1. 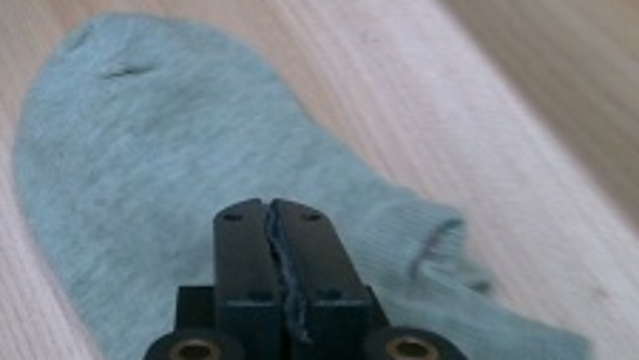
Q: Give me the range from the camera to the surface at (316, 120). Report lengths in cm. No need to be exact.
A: Close to 16 centimeters.
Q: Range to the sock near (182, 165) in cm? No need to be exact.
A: Roughly 15 centimeters.
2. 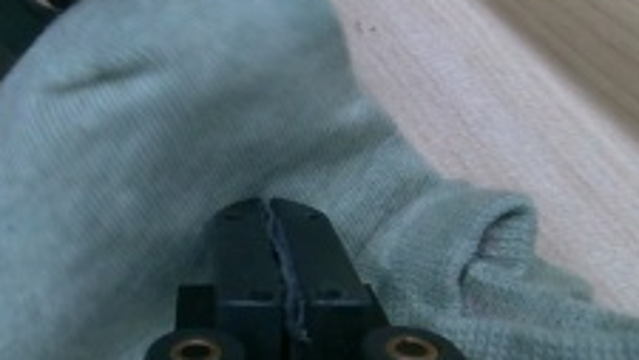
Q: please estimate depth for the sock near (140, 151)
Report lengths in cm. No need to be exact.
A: 9 centimeters, roughly.
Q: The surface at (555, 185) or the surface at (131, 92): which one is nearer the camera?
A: Looks like the surface at (131, 92).
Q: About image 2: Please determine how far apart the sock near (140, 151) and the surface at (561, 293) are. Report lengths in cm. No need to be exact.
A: That's roughly 7 centimeters.
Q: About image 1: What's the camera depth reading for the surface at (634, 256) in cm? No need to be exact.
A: 15 centimeters from the camera.
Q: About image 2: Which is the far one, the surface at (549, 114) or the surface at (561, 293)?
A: The farther one is the surface at (549, 114).
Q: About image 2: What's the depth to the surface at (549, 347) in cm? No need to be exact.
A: Close to 9 centimeters.
